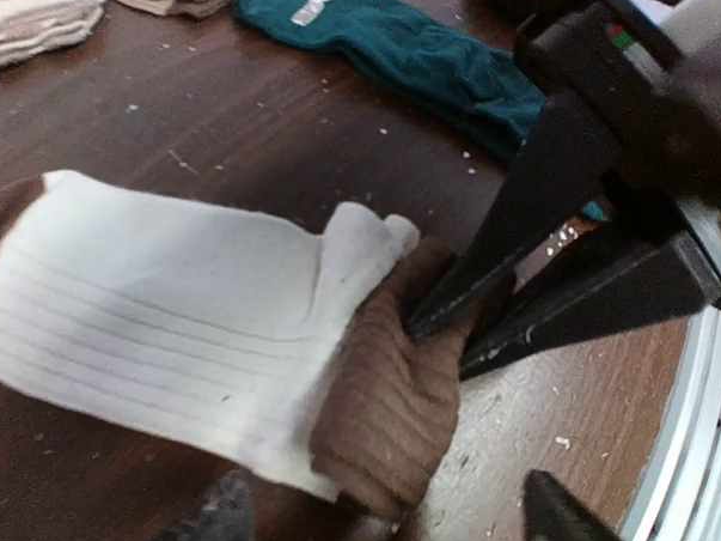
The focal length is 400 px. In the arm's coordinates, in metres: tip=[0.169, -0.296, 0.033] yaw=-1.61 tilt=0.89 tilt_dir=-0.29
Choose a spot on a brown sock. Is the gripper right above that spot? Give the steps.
Brown sock: pixel (382, 433)
Going straight down, the gripper lands at: (387, 495)
Gap right in the image ≈ -0.003 m
Gap up in the image ≈ 0.016 m
Image right, in the arm's axes = (cos(yaw), sin(yaw)) = (cos(-1.61), sin(-1.61)) = (-0.039, -0.999)
Image up, in the arm's axes = (-sin(yaw), cos(yaw)) = (0.999, -0.039)
Move = gap right × image right + gap up × image up = -0.003 × (-0.039, -0.999) + 0.016 × (0.999, -0.039) = (0.016, 0.002) m
Target = tip + move = (0.169, -0.296) + (0.016, 0.002) = (0.185, -0.294) m
Length of the move = √(0.016² + 0.002²) = 0.016 m
Lined up (within 0.02 m)? 0.016 < 0.02, so yes
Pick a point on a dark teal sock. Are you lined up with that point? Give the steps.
Dark teal sock: pixel (443, 71)
Going straight down, the gripper lands at: (387, 495)
Gap right in the image ≈ 0.030 m
Gap up in the image ≈ 0.182 m
Image right, in the arm's axes = (cos(yaw), sin(yaw)) = (cos(-1.61), sin(-1.61)) = (-0.039, -0.999)
Image up, in the arm's axes = (-sin(yaw), cos(yaw)) = (0.999, -0.039)
Move = gap right × image right + gap up × image up = 0.030 × (-0.039, -0.999) + 0.182 × (0.999, -0.039) = (0.181, -0.037) m
Target = tip + move = (0.169, -0.296) + (0.181, -0.037) = (0.350, -0.333) m
Length of the move = √(0.181² + (-0.037)²) = 0.185 m
Lined up (within 0.02 m)? 0.185 ≥ 0.02, so no
